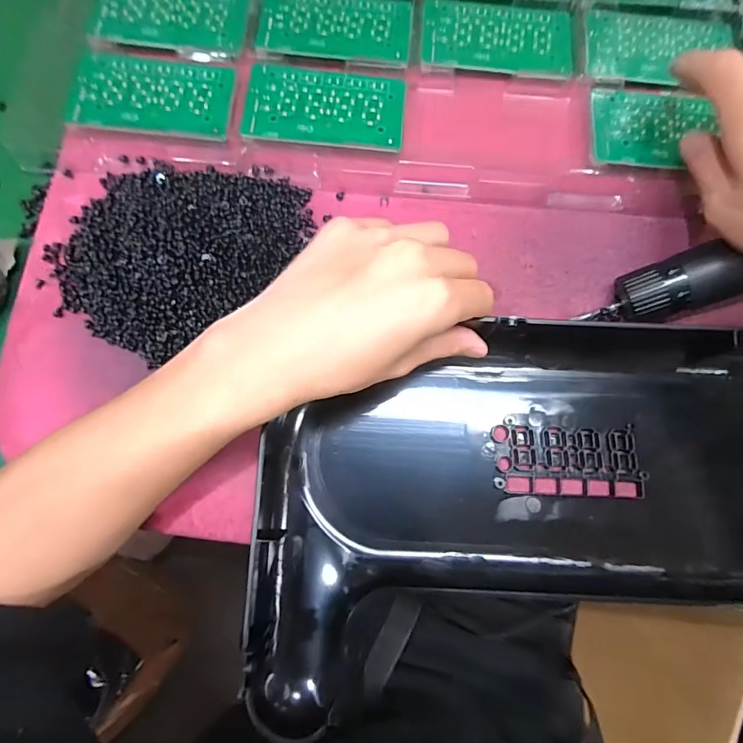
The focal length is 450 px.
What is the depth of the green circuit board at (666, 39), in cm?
32.0
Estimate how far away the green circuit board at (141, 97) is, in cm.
30.1
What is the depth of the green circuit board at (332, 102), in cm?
30.3
